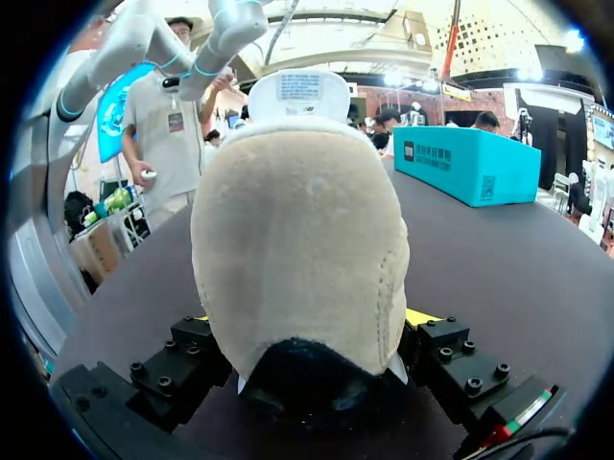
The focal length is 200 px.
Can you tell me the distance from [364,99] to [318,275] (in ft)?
22.077

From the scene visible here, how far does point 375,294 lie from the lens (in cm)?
5.2

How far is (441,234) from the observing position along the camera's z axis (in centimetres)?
22.0

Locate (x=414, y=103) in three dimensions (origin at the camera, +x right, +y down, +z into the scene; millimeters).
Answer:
(2113, -2964, 3468)

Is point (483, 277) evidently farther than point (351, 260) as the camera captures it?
Yes

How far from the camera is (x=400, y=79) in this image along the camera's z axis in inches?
171.98

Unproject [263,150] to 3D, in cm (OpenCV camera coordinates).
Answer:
(-1.4, -2.0, 4.4)

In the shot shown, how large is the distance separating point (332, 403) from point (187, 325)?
66 mm

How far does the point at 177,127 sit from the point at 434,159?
38.65 inches

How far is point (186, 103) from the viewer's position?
2.159 feet

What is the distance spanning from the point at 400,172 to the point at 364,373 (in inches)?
23.73

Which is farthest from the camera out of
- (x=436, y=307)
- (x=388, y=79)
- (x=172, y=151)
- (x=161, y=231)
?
(x=388, y=79)

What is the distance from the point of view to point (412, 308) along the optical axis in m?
0.134

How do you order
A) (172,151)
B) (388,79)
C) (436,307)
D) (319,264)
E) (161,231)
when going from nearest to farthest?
(319,264) → (436,307) → (161,231) → (172,151) → (388,79)

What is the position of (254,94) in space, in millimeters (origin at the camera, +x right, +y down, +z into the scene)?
(-47, -101, 113)

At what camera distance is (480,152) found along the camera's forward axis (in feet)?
0.782

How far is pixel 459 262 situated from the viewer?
0.556ft

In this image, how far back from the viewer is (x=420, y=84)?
4.188 m

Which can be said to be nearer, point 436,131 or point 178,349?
point 178,349

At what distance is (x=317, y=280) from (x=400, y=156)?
59.7 cm

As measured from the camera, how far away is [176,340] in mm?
60

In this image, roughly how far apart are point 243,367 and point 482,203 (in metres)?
0.409

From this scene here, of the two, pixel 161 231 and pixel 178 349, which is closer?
pixel 178 349
